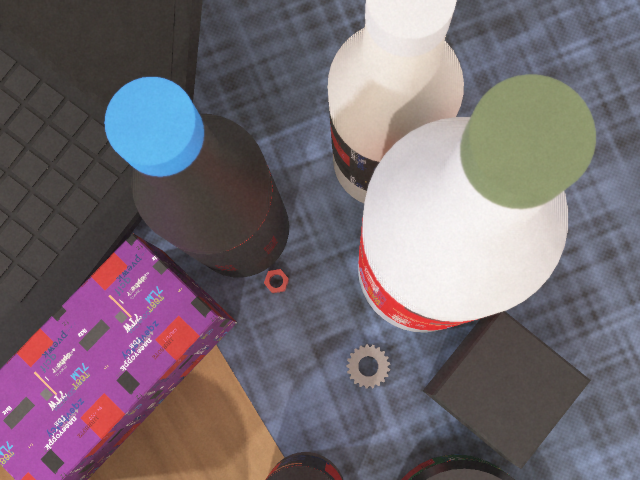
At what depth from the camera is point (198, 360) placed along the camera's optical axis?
1.592ft

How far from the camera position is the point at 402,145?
311 mm

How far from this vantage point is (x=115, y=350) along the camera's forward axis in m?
0.424

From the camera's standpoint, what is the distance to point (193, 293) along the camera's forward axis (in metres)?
0.427

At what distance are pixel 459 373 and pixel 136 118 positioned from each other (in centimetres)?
23.1

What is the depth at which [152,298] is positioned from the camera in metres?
0.427

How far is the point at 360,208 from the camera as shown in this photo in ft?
1.657

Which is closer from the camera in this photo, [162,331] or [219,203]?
[219,203]

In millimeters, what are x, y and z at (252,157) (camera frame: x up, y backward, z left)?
(35, -357, 29)

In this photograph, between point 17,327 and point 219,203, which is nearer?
point 219,203

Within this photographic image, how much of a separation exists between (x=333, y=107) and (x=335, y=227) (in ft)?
0.471

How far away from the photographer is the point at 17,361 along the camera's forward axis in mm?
425

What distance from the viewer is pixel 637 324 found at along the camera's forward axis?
49.0cm

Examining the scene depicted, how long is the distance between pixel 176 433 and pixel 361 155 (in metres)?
0.208

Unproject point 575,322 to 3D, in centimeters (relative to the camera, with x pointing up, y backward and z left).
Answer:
(-4.8, -49.2, -14.9)

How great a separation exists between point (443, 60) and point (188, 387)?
0.256 meters

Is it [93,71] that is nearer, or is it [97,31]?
[97,31]
